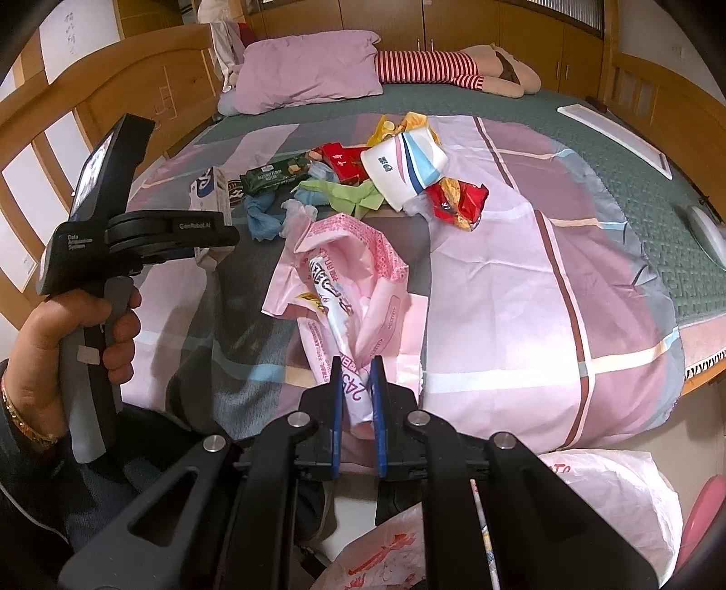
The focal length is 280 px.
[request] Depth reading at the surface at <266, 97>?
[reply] The camera is 704 millimetres from the surface at <266, 97>.
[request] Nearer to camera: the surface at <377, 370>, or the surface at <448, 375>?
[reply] The surface at <377, 370>, by the look of it.
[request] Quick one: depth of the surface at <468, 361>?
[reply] I'd estimate 208 millimetres.
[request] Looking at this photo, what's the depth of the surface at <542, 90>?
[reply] Roughly 859 millimetres.
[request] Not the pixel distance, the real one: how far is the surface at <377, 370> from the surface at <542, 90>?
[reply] I get 1540 millimetres.
